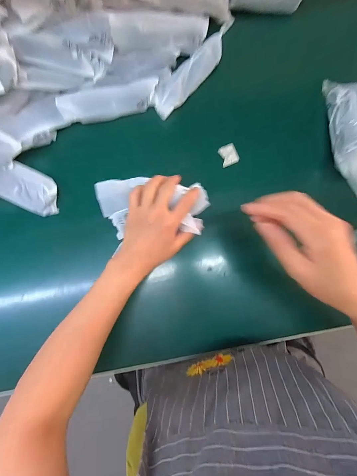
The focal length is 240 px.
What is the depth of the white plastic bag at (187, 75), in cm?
37.7
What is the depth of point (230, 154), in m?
0.392
